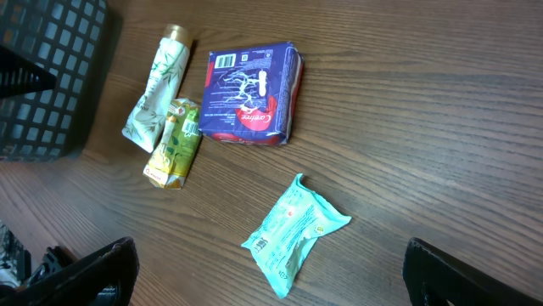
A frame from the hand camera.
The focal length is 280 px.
[request] If the robot's leftward approach in the camera view was meant to end in line with the gold cap located at [176, 33], which error did it make, stopped short or overshot?
A) stopped short B) overshot
[reply] A) stopped short
[request] If you stood opposite the camera facing the lens, which side is the gold cap located at [176, 33] on, right or left?
A) left B) right
[reply] B) right
